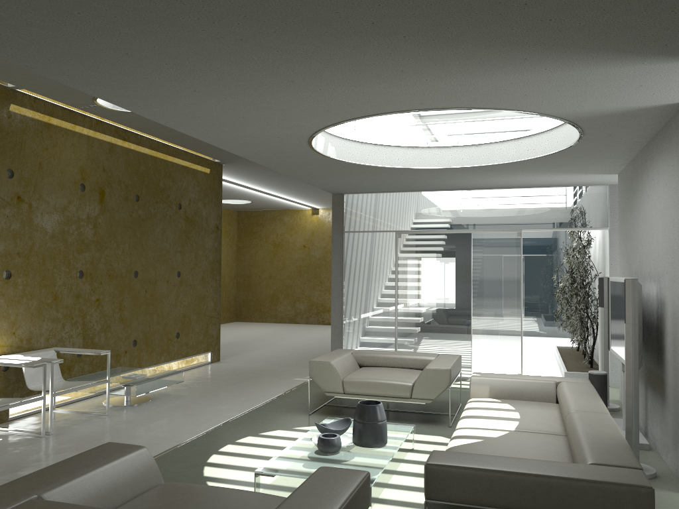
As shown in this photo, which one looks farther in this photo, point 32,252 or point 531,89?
point 32,252

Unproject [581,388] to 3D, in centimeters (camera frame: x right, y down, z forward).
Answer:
(192, 107, 468)

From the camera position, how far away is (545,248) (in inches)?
546

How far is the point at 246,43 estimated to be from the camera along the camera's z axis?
10.1 feet

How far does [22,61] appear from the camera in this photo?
133 inches

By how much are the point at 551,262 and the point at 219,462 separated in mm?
11052

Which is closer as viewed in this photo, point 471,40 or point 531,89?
point 471,40

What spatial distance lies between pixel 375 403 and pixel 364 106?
88.4 inches

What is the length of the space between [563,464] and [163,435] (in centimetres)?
374

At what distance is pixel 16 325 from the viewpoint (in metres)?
5.89

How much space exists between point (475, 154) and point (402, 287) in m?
2.69

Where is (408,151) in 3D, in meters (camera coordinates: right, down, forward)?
(0.79, -1.17, 6.69)

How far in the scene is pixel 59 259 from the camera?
21.1 ft

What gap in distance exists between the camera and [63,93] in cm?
598

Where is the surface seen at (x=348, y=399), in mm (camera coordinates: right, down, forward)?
(106, 1709, 6937)

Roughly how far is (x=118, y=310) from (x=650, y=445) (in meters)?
6.00

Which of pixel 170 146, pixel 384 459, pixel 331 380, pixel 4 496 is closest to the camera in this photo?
pixel 4 496

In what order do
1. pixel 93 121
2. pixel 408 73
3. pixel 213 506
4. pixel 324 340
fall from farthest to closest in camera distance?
pixel 324 340
pixel 93 121
pixel 408 73
pixel 213 506

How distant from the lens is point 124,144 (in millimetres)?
7480

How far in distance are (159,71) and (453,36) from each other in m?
1.75

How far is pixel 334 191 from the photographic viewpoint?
8.81m

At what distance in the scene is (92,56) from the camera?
3.29m

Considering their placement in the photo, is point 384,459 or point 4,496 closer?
point 4,496
